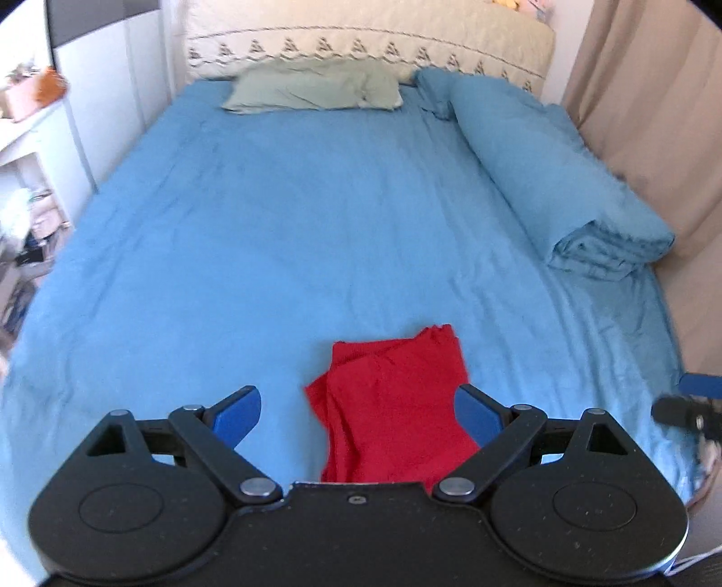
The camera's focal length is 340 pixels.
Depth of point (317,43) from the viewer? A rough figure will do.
109 cm

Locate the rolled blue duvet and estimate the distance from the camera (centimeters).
(560,180), 66 cm

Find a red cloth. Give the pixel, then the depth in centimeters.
(392,406), 49 cm

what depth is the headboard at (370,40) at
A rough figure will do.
112 cm

